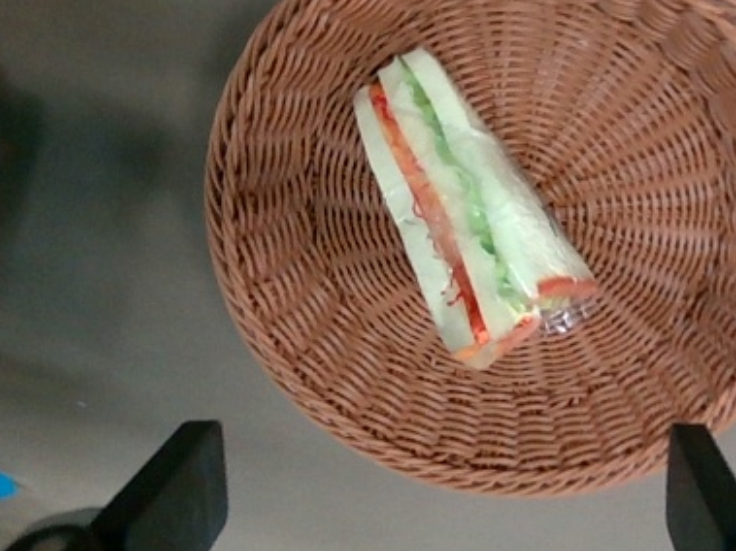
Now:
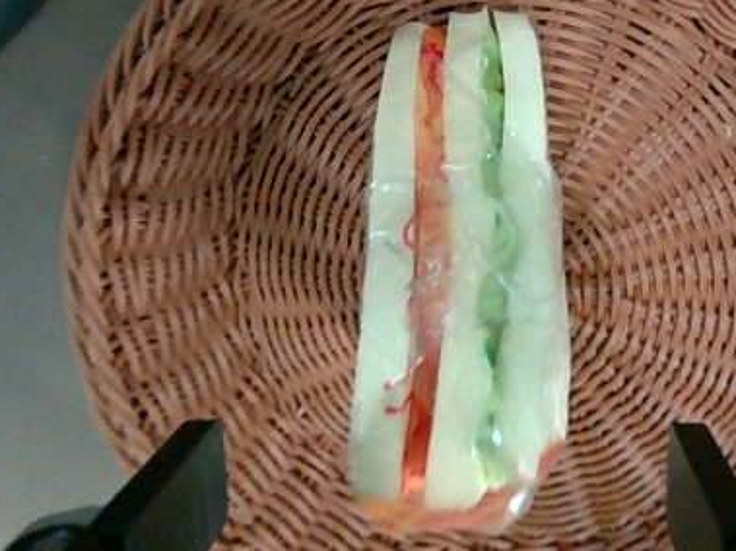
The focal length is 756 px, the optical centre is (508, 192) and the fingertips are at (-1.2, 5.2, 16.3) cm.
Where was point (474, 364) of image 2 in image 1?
[480, 257]
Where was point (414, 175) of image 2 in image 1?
[403, 177]
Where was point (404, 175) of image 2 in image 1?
[398, 180]
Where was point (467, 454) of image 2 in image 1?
[496, 302]
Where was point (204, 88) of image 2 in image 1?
[265, 196]
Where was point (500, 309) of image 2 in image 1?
[482, 222]
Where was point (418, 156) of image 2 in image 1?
[400, 165]
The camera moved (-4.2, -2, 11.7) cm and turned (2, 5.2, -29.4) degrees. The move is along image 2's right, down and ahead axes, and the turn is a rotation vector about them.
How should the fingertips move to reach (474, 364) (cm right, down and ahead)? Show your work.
Match in image 1: (480, 257)
Lens distortion: small
With the camera's turn undone = (480, 257) rotated by (-2, -5.2, 29.4) degrees = (378, 243)
Disparity in y = 243 - 364 = -121 px
Pixels from centre = 243 - 192 = 51 px
Depth = (focal length · move down - pixels from centre · move ahead) / disparity = (756 · (-2) - 51 · 11.7) / (-121) = (-1512 - 596.7) / (-121) = -2108.7 / (-121) = 17.4 cm
Right of the camera = (x - centre x) · depth / focal length = (474 - 508) · 17.4 / 756 = -0.8 cm
Down from the camera = (y - centre y) · depth / focal length = (364 - 192) · 17.4 / 756 = 4.0 cm
Offset = (right, down, depth) - fingertips = (-0.8, 4.0, 17.4) - (-1.2, 5.2, 16.3) = (0.4, -1.2, 1.1) cm
Would the fingertips close on that exact spot? maybe
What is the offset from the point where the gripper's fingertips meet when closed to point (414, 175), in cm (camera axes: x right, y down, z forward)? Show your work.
Match in image 1: (403, 177)
Lens distortion: small
With the camera's turn undone = (403, 177) rotated by (-2, -5.2, 29.4) degrees = (350, 134)
Disparity in x = 350 - 414 = -64 px
Pixels from centre = 350 - 508 = -158 px
Depth = (focal length · move right - pixels from centre · move ahead) / disparity = (756 · (-4.2) - (-158) · 11.7) / (-64) = (-3175.2 - (-1848.6)) / (-64) = -1326.6 / (-64) = 20.7 cm
Right of the camera = (x - centre x) · depth / focal length = (414 - 508) · 20.7 / 756 = -2.6 cm
Down from the camera = (y - centre y) · depth / focal length = (175 - 192) · 20.7 / 756 = -0.5 cm
Offset = (right, down, depth) - fingertips = (-2.6, -0.5, 20.7) - (-1.2, 5.2, 16.3) = (-1.4, -5.7, 4.4) cm
Would the fingertips close on that exact spot? no
